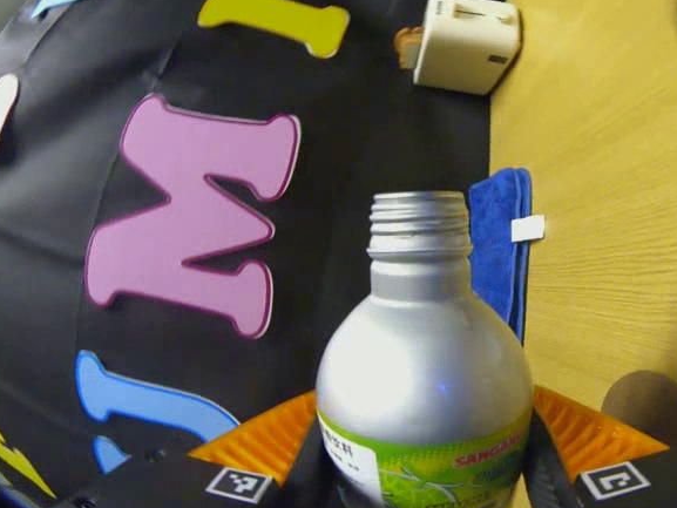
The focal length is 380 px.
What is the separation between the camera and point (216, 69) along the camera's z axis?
50.0cm

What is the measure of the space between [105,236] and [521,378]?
58.8 cm

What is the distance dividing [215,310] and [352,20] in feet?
1.697

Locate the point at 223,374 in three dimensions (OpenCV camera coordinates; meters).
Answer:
(-0.165, 0.189, 0.482)

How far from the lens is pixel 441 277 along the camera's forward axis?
0.090 meters

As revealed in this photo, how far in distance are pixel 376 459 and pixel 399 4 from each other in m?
0.621

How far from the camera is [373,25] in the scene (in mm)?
477

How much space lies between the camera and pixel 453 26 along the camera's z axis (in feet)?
1.252

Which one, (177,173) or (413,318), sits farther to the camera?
(177,173)

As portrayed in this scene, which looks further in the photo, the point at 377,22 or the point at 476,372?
the point at 377,22

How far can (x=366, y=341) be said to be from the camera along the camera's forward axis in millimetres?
93

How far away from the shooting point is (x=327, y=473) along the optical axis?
10.1 centimetres

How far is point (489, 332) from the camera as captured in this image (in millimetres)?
89

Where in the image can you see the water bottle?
[424,397]

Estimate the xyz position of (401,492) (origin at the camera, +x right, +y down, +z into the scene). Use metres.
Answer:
(0.012, 0.076, 0.084)

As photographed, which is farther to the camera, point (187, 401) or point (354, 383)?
point (187, 401)

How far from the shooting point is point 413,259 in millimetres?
90

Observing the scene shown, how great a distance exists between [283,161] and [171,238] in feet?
0.660
